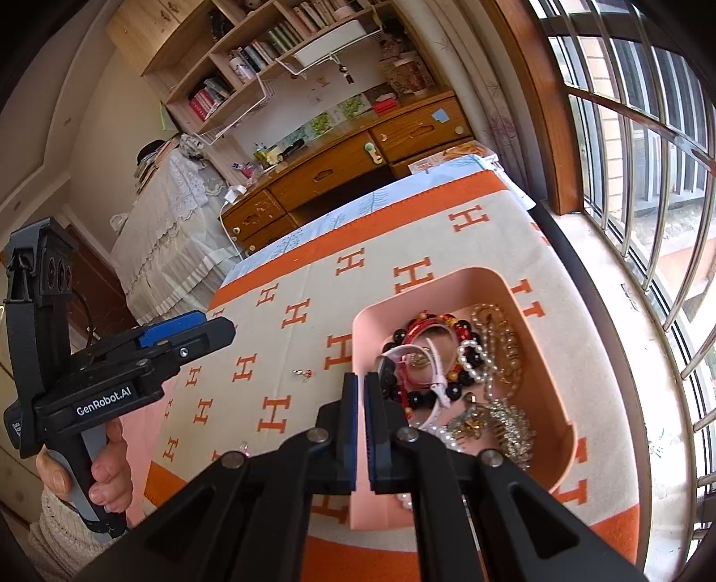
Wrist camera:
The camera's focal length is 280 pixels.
Could you estimate how far the point at <253, 250> is from the camera in cm? Number only.
Answer: 130.9
depth of the point at <409, 203>
Answer in cm. Number only.
Answer: 40.9
Is the point at <179, 263> in front of the point at <567, 423>, as seen from the camera?
Answer: No
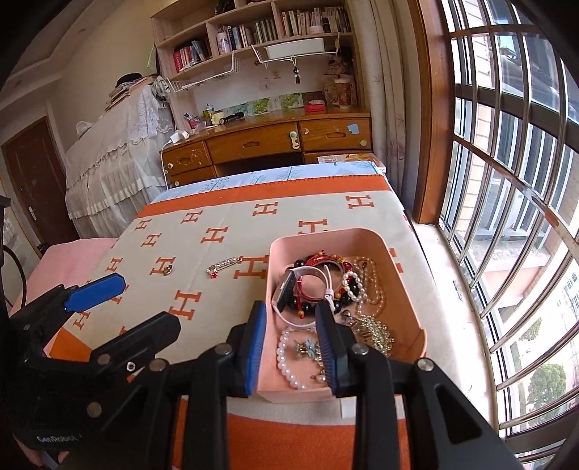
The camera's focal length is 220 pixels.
Could you estimate how far the point at <361, 314> is from the camera in cm? Number only.
Answer: 21.4
depth of the point at <307, 292>
Answer in cm. Number only.
Answer: 24.7
Is the point at <257, 246> in front of the point at <341, 106>, as seen from the camera?
Answer: Yes
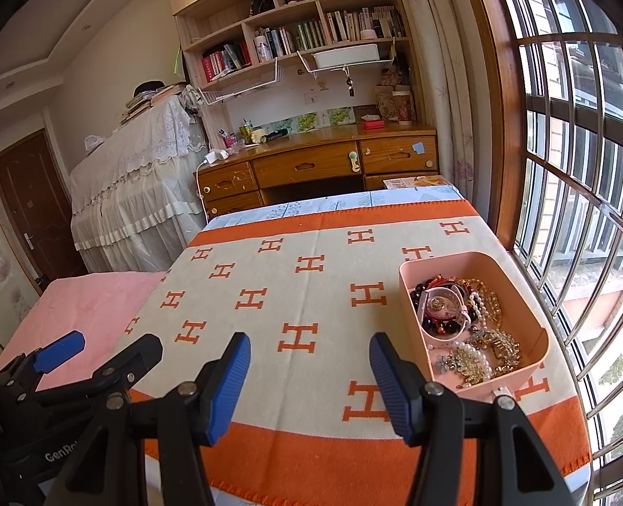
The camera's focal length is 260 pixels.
Could you estimate how far the point at <208, 72> is from the camera in cm? Number only.
Answer: 122.9
depth of the point at <330, 92>
Answer in cm. Number only.
Answer: 135.3
Is the point at <203, 135> in front of the point at <318, 153>, as seen from the camera?
Answer: No
